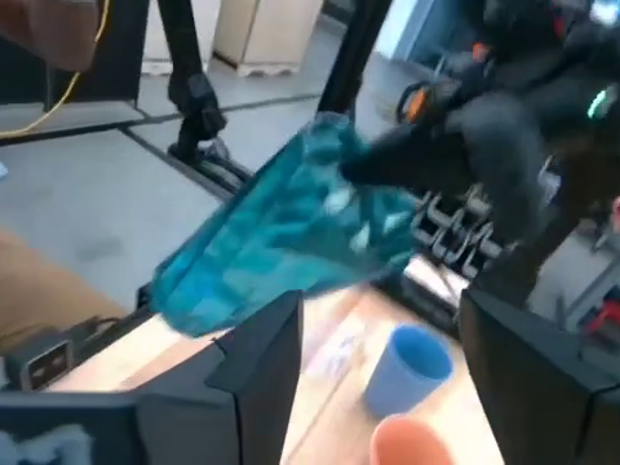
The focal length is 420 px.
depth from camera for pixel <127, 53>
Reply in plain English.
The camera is separated from pixel <127, 53> by 264.3 cm.
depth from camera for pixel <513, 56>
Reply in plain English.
The camera is separated from pixel <513, 56> by 20.9 cm.
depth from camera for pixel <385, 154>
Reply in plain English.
The camera is separated from pixel <385, 154> by 24.0 cm.
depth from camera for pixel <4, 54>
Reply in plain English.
The camera is separated from pixel <4, 54> by 207.0 cm.
